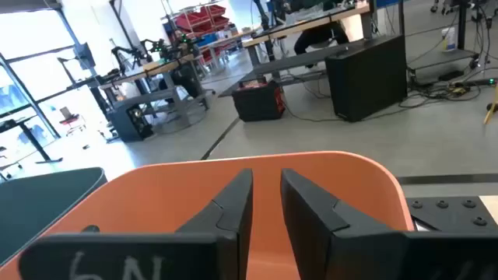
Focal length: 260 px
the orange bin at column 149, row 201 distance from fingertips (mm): 227
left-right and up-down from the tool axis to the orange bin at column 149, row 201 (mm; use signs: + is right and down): (-124, 113)
